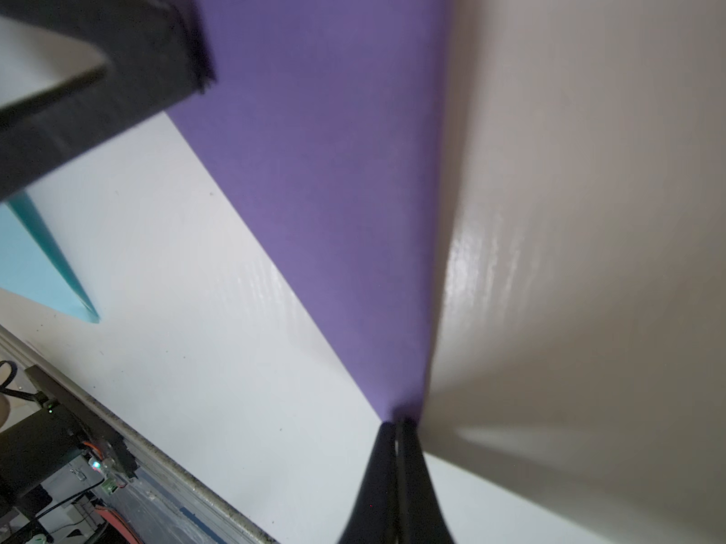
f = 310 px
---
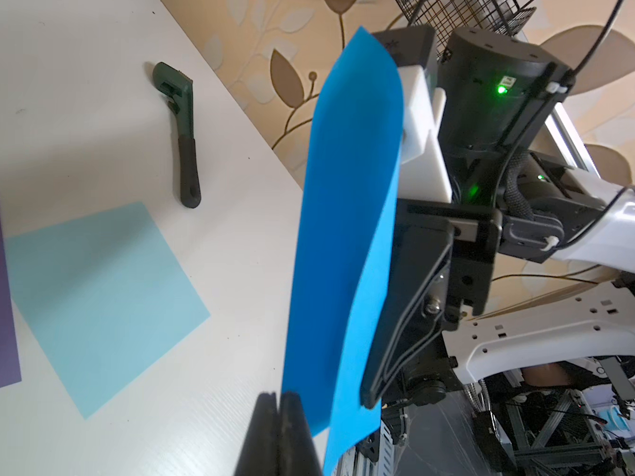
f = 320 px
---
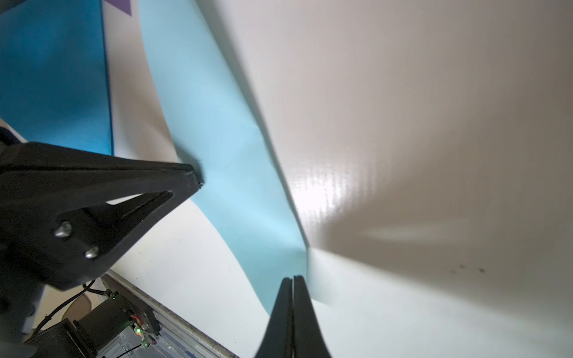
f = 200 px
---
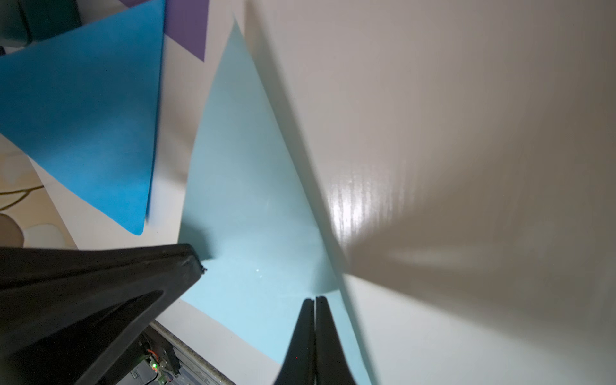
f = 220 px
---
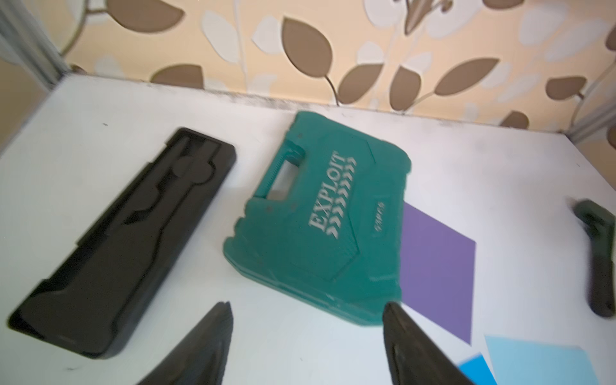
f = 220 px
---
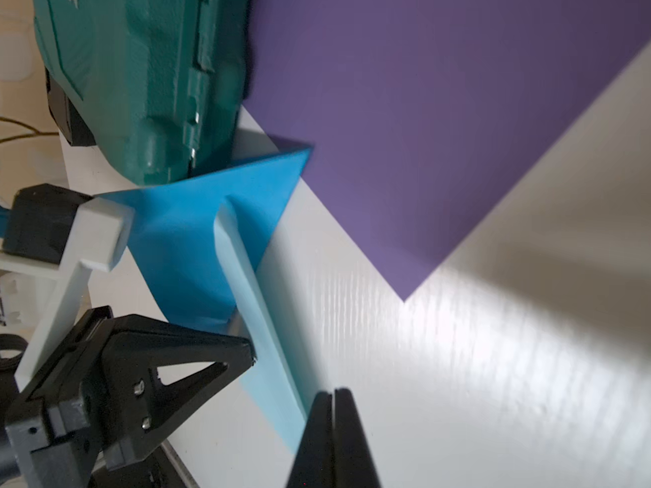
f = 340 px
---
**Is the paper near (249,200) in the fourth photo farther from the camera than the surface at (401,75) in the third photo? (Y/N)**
Y

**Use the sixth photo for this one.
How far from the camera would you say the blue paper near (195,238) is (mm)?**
200

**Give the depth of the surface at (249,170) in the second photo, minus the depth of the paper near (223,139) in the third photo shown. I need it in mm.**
422

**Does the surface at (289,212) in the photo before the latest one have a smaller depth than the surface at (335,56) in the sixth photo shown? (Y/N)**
N

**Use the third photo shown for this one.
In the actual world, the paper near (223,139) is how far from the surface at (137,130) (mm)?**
94

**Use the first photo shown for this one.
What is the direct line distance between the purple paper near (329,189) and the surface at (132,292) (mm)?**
142

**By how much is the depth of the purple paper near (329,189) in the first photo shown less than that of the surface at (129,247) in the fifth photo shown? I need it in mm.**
151

